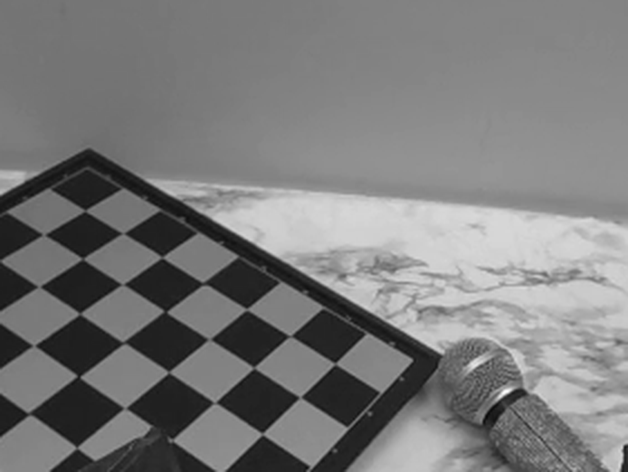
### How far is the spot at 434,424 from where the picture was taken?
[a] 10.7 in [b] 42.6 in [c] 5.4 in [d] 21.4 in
[d]

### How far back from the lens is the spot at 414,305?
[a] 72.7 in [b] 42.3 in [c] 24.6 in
[c]

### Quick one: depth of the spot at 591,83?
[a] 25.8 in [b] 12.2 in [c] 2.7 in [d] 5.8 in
[a]

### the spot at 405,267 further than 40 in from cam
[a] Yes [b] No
[b]

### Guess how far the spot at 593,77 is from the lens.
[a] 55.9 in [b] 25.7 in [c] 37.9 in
[b]

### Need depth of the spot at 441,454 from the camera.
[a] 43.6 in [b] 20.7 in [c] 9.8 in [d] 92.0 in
[b]

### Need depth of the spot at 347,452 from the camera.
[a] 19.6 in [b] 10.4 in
[a]

